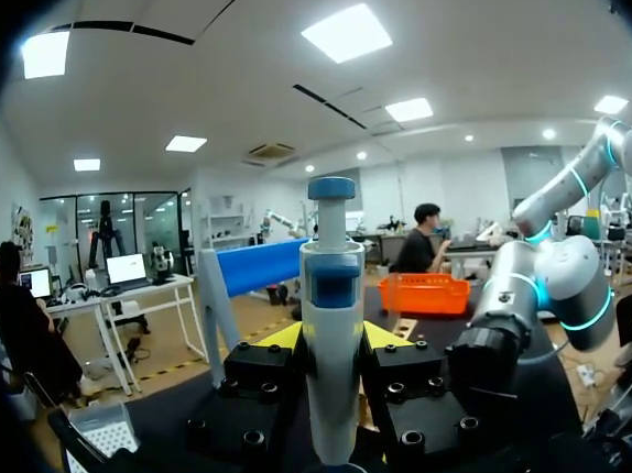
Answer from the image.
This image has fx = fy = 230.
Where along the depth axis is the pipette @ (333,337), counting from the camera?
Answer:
about 8.9 cm
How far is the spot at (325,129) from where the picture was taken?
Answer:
about 355.2 cm
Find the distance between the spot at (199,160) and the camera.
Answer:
about 412.2 cm
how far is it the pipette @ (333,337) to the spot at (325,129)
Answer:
about 390.5 cm
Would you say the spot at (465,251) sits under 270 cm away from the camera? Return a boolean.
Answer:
true
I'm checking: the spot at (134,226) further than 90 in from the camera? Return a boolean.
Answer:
true
